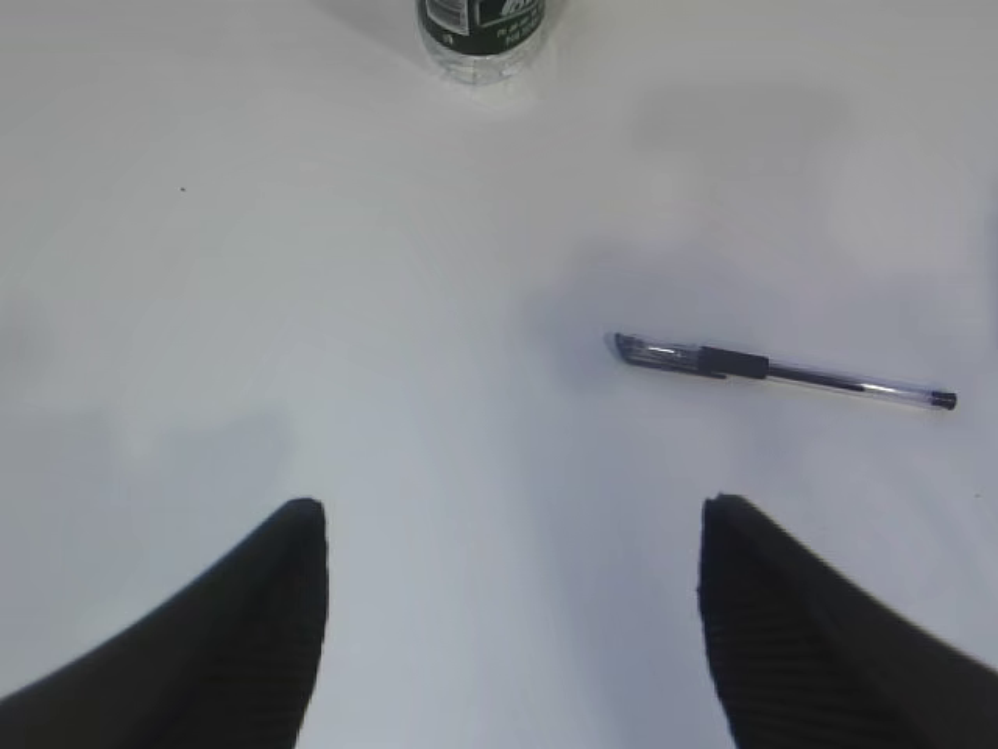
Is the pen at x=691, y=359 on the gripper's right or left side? I'd say right.
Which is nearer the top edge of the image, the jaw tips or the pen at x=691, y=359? The pen at x=691, y=359 is nearer the top of the image than the jaw tips.
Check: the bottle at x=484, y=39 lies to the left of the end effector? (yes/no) yes
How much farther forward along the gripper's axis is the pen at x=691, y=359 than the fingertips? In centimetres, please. The pen at x=691, y=359: 21.5 centimetres.
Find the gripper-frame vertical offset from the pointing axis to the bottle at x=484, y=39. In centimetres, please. You'd move 7.8 centimetres up.
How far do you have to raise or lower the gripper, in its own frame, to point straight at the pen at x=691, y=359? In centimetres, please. Move 5.4 centimetres down.
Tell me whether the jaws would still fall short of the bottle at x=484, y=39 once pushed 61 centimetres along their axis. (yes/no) no
